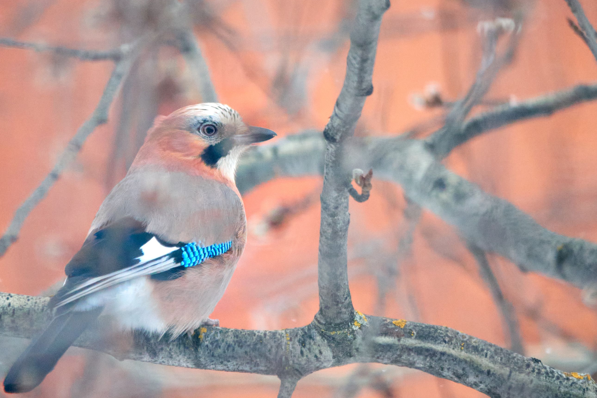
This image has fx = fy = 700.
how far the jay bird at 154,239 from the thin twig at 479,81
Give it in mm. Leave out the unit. 326
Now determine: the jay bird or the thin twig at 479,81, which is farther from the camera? thin twig
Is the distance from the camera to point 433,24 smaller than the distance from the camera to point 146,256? no
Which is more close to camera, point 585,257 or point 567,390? point 567,390
